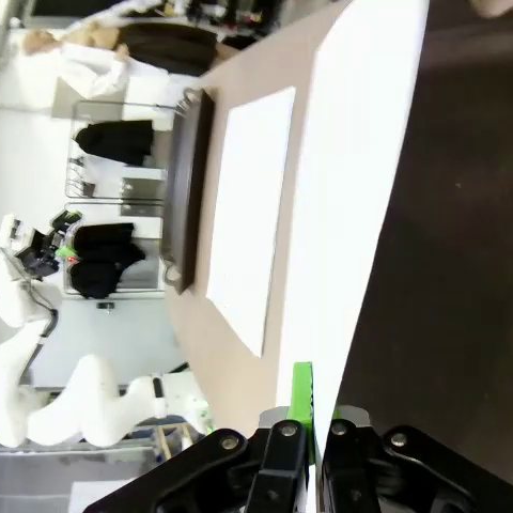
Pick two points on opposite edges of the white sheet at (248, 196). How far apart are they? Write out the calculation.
True size ≈ 30.3 cm
Edges: (232, 328), (261, 97)
Size in pixels = √((261 − 232)² + (328 − 97)²) = 233 px
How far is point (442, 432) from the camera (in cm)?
19.5
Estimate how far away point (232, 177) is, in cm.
52.5
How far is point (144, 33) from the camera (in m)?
1.754
